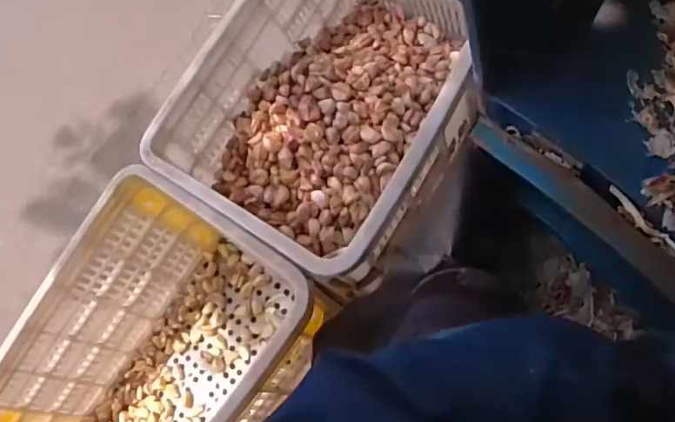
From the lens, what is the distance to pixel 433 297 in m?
0.379

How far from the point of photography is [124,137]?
1217 mm

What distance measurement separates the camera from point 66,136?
127.5 centimetres

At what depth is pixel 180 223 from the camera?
0.912 meters

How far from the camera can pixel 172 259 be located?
36.43 inches

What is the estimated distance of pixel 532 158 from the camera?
1.655ft

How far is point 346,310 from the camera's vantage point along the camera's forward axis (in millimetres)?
584

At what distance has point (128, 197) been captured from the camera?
754 millimetres

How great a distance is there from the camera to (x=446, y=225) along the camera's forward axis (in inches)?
24.81
